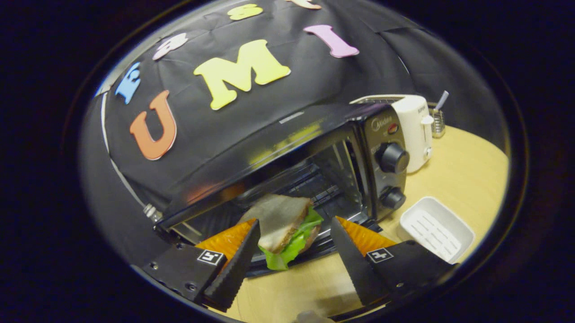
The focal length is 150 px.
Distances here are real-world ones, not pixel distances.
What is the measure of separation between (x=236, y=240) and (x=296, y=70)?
2.070 ft

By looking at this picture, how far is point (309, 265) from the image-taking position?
192mm

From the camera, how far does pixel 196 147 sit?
0.515 metres

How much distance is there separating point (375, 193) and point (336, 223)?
6.7cm

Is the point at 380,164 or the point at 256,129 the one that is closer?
the point at 380,164

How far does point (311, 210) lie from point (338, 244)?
125mm

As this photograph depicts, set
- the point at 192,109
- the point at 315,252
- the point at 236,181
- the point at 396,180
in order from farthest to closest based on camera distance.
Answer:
the point at 192,109 > the point at 315,252 > the point at 396,180 > the point at 236,181

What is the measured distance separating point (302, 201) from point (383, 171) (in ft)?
0.491

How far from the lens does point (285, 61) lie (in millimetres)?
448

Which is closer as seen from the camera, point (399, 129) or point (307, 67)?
point (399, 129)

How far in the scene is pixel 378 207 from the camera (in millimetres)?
162

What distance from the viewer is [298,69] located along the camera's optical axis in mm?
466

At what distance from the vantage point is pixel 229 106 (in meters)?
0.489

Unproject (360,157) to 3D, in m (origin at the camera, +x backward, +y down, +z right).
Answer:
(-0.130, -0.008, 0.071)

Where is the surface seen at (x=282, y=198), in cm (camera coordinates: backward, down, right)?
(-27.3, 7.3, -1.2)

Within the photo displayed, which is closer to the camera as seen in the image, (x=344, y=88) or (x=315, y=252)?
(x=315, y=252)

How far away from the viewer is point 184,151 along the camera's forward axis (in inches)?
20.03

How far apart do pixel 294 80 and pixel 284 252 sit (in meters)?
0.616

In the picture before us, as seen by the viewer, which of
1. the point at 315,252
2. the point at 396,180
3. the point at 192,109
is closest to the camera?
the point at 396,180

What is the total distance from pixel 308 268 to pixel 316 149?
0.230 meters

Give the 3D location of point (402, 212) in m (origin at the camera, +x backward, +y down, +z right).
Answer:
(-0.181, 0.095, 0.202)

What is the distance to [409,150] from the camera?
20.4 centimetres

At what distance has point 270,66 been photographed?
45.1cm
